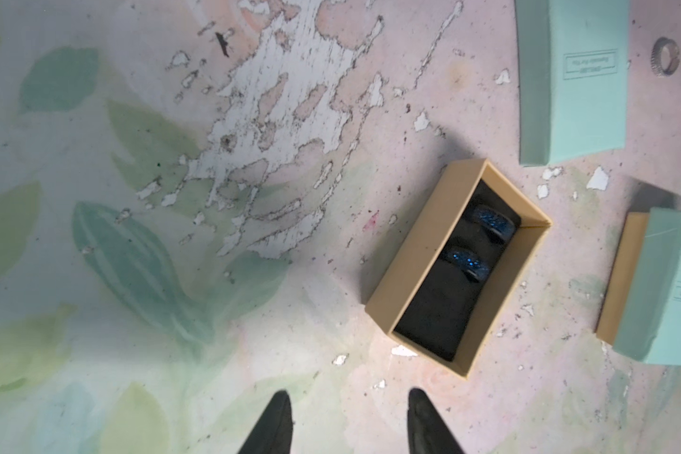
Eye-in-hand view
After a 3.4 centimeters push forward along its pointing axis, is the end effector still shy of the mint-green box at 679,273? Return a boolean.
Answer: true
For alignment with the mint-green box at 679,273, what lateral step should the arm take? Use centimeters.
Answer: 17.4 centimeters right
